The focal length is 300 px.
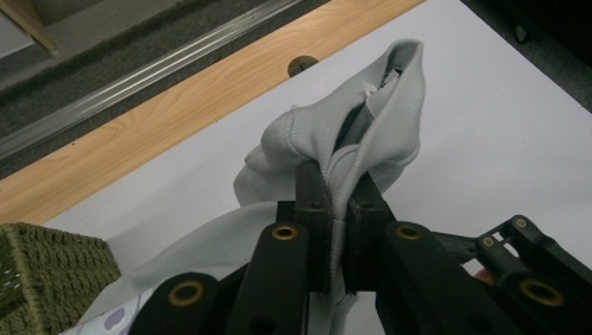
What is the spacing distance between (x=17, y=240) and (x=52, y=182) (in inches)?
7.39

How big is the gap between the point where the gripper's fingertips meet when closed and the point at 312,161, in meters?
0.011

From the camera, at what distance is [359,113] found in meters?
0.118

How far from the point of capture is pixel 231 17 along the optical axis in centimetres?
120.8

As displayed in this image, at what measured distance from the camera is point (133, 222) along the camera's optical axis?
34.2 cm

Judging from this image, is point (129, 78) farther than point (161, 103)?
Yes

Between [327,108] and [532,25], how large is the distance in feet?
4.688

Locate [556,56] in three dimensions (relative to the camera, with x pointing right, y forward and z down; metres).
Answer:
(0.967, 1.118, -0.414)

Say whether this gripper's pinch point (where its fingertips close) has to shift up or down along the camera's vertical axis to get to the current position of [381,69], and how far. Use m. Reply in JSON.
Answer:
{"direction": "up", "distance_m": 0.046}

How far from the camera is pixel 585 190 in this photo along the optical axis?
1.126ft

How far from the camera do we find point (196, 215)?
34.3 centimetres

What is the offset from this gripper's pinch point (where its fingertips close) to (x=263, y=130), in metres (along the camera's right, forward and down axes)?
(-0.051, 0.264, -0.054)

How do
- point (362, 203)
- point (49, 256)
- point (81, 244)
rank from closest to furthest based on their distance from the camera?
point (362, 203) → point (49, 256) → point (81, 244)

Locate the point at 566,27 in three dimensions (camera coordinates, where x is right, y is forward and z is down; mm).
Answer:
(934, 1044, -487)

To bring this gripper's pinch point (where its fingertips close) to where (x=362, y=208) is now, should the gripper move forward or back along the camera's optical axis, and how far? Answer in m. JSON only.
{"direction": "back", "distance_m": 0.036}

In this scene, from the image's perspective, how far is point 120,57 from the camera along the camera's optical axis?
1.155 metres

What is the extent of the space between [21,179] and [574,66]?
158.5 centimetres

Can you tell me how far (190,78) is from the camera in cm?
43.1

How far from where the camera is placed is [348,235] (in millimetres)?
83

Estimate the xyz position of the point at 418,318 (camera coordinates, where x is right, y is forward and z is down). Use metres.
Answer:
(0.022, 0.053, 0.027)

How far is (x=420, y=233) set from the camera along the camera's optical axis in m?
0.070

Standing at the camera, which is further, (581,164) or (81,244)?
(581,164)

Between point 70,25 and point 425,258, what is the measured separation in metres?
1.590

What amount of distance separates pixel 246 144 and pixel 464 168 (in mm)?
261

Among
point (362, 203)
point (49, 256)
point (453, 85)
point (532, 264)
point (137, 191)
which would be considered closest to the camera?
point (362, 203)

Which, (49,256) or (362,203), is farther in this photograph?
(49,256)

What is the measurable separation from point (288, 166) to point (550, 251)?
0.147 meters
